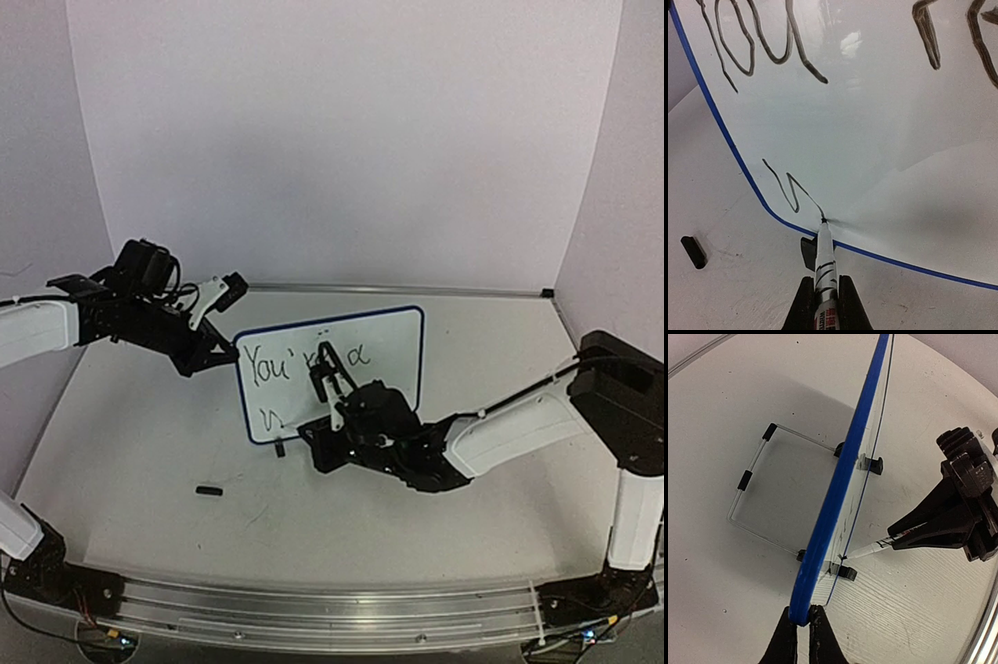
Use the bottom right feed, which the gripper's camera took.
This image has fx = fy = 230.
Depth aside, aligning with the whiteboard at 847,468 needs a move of 1 centimeter right and 6 centimeters up.
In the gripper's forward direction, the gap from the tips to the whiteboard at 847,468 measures 1 centimeter.
